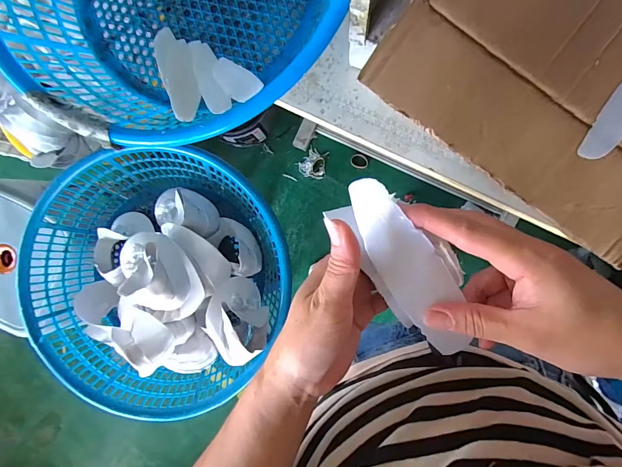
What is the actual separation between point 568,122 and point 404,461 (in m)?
0.413

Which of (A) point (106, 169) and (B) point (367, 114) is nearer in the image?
(B) point (367, 114)

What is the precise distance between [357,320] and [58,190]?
0.673m

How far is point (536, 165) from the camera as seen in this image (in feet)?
1.360

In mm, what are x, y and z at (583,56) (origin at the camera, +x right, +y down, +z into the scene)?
(316, -205, 396)

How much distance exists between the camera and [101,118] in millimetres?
431

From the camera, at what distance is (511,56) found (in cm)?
40.3

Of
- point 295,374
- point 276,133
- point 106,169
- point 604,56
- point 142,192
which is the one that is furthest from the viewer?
point 276,133

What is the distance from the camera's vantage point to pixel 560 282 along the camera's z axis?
18.8 cm

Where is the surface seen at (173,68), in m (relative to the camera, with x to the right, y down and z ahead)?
(-0.201, -0.242, 0.500)

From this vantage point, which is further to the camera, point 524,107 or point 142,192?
point 142,192

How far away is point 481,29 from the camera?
402mm

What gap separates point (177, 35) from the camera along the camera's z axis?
1.695ft

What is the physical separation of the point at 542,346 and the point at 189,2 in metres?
0.609

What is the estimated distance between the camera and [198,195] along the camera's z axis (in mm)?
747

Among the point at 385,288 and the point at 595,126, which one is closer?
the point at 385,288

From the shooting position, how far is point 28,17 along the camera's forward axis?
1.541 ft

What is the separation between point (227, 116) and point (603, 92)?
0.443 m

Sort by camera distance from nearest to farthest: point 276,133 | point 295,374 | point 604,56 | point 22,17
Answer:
point 295,374
point 604,56
point 22,17
point 276,133

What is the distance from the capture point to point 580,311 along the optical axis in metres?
0.181

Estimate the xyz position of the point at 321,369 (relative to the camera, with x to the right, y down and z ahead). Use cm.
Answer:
(0.7, 8.8, 22.2)

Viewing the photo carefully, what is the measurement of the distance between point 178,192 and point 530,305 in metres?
0.659

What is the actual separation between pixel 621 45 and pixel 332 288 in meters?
0.459
